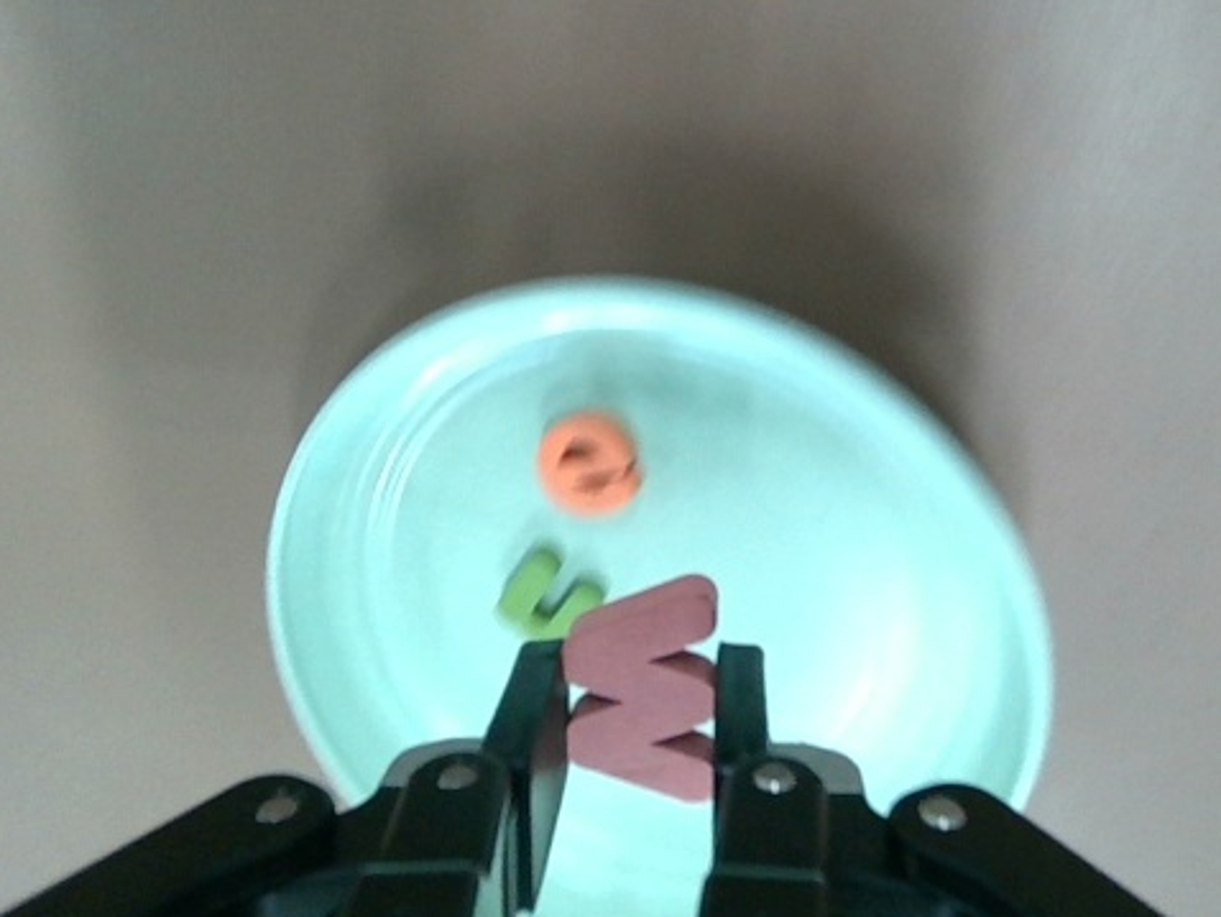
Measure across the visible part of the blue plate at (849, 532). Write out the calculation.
True size ≈ 18.5 cm
Edge pixels: (272, 537), (1020, 548)
Size in the image = √((1020 − 272)² + (548 − 537)²) = 748 px
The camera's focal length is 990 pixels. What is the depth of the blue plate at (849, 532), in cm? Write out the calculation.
Depth = focal length × true size / size in the image = 990 × 18.5 / 748 = 24.5 cm
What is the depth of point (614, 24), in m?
0.23
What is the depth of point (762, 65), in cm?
22.3
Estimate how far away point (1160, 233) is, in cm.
21.7
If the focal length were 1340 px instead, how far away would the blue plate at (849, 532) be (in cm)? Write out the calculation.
Depth = focal length × true size / size in the image = 1340 × 18.5 / 748 = 33.1 cm
